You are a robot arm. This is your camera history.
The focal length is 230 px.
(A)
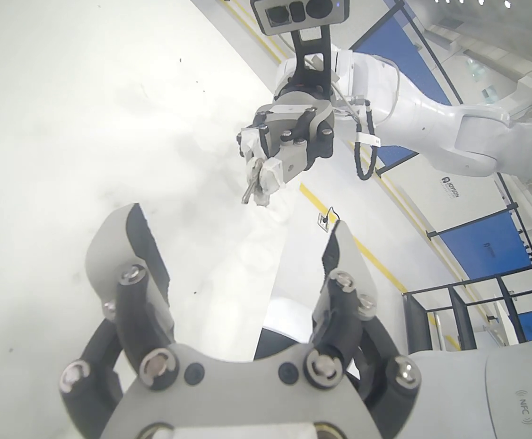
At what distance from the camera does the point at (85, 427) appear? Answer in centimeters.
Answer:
5.7 cm
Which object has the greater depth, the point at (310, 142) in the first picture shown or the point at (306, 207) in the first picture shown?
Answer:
the point at (306, 207) in the first picture shown
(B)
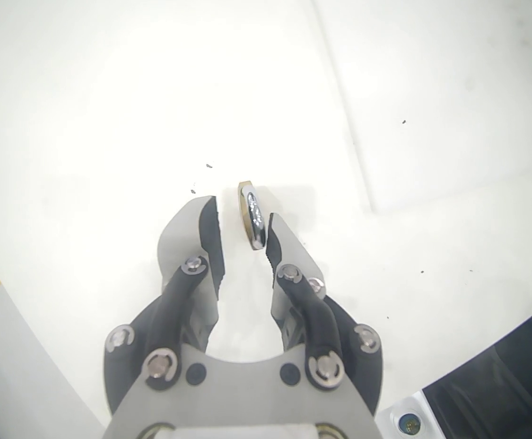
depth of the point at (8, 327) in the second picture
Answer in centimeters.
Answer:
17.7 cm
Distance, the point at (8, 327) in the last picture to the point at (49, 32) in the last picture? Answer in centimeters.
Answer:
26.7 cm
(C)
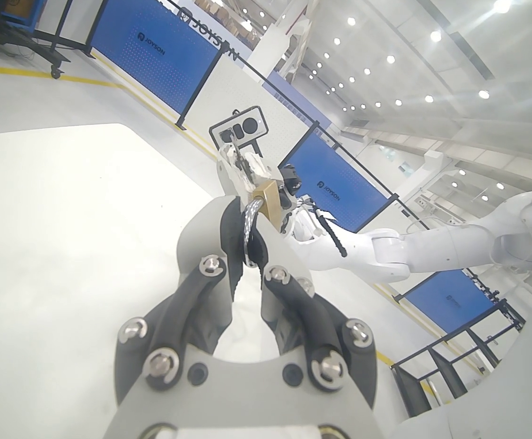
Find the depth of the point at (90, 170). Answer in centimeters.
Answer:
41.7 cm
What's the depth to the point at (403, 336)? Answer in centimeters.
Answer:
291.3 cm
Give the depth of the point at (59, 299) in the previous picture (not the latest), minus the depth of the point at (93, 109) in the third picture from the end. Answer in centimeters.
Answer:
-5.2 cm
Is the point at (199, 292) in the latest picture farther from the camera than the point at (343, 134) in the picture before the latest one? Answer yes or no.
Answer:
no
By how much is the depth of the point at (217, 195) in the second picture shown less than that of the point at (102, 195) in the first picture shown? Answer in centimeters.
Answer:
3.2 cm
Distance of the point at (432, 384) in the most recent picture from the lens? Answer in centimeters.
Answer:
241.7 cm
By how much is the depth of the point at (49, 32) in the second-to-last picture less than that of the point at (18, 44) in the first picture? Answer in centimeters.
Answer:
3.3 cm
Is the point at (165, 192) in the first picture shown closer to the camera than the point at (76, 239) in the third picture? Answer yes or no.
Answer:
yes
